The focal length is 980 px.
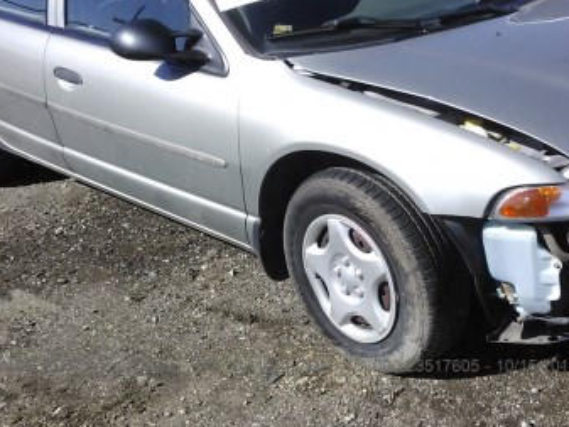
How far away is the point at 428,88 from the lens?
3139 mm

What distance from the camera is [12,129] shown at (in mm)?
5084

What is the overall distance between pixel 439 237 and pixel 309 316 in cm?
77

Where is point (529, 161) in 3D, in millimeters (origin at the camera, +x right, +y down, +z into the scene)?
(722, -153, 2844)

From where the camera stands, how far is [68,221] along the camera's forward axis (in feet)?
17.0

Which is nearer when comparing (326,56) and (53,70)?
(326,56)

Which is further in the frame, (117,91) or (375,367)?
(117,91)

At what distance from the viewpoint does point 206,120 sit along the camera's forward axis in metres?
3.68

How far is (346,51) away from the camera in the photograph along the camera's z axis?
352 cm

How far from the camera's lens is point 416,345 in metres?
3.21

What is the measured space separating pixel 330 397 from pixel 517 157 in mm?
1097

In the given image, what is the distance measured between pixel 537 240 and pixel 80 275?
2.42 meters

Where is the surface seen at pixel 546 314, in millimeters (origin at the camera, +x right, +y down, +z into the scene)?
(799, 310, 2960)

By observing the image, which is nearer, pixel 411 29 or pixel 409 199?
pixel 409 199

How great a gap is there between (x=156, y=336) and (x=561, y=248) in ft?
5.78

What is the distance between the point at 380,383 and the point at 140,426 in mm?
828

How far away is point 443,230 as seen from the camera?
119 inches

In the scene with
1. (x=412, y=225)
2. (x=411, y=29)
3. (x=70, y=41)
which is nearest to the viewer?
(x=412, y=225)

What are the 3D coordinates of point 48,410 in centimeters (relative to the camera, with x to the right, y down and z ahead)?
(-83, 70, 359)

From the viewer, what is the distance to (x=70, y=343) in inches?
158

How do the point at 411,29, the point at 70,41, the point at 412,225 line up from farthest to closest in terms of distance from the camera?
1. the point at 70,41
2. the point at 411,29
3. the point at 412,225

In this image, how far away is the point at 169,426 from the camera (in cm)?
338

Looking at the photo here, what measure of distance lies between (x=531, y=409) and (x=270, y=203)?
118cm
